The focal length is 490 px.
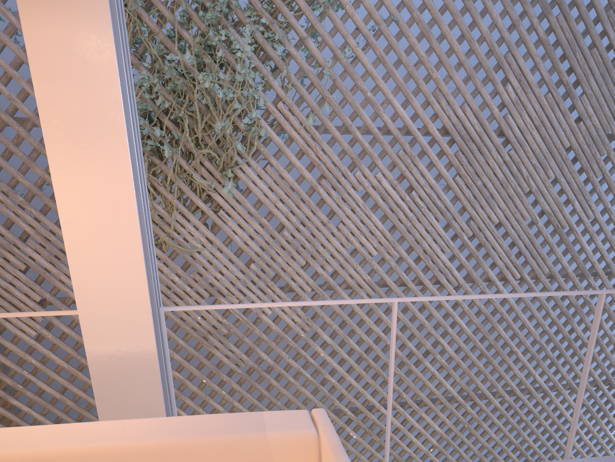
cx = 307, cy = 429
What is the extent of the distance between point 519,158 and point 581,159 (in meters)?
0.41

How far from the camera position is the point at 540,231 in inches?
116

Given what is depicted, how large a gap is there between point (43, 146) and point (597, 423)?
12.7 ft

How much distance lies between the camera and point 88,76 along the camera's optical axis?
0.88 meters

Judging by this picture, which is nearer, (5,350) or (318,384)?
(5,350)

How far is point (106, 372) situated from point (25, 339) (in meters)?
1.69

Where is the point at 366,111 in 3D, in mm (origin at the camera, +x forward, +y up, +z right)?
(3586, 2307, 429)

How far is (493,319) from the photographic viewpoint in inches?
121

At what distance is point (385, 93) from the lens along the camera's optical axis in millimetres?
2441

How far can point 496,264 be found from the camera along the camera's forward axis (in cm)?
295

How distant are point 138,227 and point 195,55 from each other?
5.94ft

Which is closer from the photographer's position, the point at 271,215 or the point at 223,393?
the point at 271,215

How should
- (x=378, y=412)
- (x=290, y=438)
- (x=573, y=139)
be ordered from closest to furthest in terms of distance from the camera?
(x=290, y=438)
(x=573, y=139)
(x=378, y=412)

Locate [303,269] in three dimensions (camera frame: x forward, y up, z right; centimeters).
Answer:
(272, 88, -2)

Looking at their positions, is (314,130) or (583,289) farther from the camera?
(583,289)

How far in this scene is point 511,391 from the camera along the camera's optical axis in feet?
11.2

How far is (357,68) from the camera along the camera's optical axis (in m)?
3.47

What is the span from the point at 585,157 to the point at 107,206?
9.72 feet

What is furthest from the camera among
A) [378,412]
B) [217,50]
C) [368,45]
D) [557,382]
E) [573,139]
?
[378,412]

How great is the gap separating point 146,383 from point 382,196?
204cm

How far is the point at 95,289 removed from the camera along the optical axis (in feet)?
3.34

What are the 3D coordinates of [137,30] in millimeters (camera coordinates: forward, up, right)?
(2093, 1690, -719)

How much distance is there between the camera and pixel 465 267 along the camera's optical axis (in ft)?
9.51
